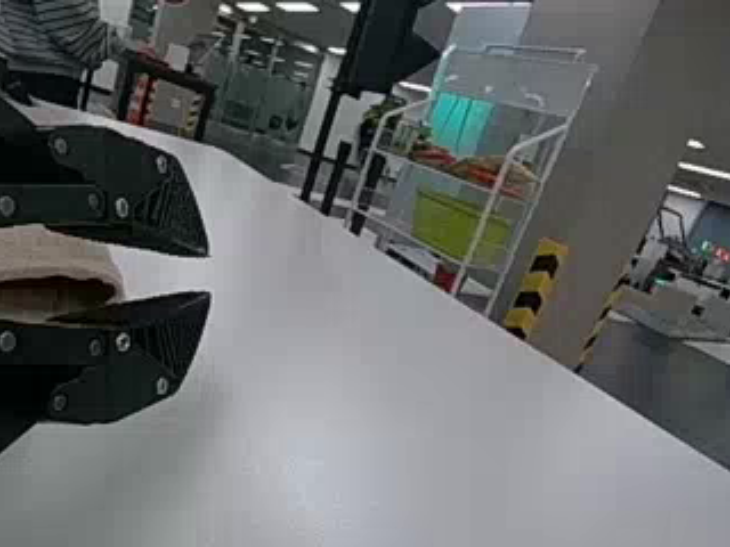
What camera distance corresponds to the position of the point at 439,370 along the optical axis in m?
0.37

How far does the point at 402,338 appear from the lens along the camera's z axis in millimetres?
410

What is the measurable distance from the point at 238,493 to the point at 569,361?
9.330 feet

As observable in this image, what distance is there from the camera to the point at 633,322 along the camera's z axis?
5.86 meters

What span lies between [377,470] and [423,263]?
220.1cm

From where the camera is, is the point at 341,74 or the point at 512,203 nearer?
the point at 512,203

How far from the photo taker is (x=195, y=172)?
805mm

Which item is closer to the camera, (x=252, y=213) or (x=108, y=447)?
(x=108, y=447)

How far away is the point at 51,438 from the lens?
7.41 inches

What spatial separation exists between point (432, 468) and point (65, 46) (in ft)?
6.92

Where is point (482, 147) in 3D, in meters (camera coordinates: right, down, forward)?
(0.630, -0.678, 2.631)

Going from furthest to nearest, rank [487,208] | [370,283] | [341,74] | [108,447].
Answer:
[341,74] > [487,208] > [370,283] > [108,447]

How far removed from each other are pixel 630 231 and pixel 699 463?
2483 mm

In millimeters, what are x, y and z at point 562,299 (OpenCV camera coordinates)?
(981, 130, 2433)

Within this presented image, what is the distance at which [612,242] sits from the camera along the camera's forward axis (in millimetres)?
2485

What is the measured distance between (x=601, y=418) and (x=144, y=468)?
0.34 meters

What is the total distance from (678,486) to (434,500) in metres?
0.20

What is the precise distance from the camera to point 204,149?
108.9 centimetres

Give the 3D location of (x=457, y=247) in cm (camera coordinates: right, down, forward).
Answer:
(34.0, -9.7, 181.3)

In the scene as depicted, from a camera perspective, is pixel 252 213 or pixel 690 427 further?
pixel 690 427

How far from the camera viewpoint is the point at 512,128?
248.4cm

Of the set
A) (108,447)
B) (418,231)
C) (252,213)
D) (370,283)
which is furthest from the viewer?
(418,231)

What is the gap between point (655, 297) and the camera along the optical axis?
21.221 ft
